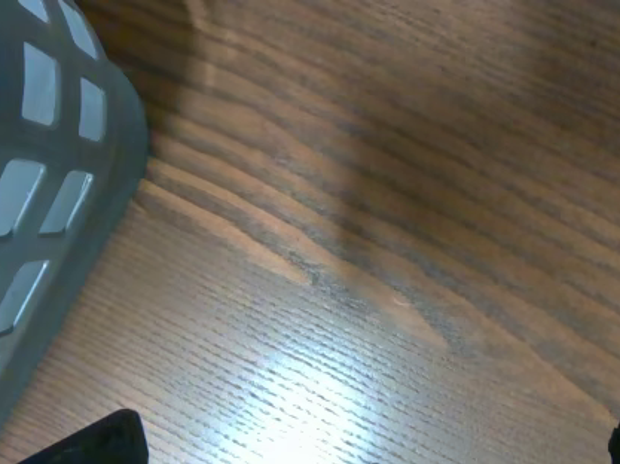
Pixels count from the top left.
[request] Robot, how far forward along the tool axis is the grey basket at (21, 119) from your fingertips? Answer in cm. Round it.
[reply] 5
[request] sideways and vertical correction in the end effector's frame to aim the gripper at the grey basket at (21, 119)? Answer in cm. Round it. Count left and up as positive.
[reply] [9, 5]
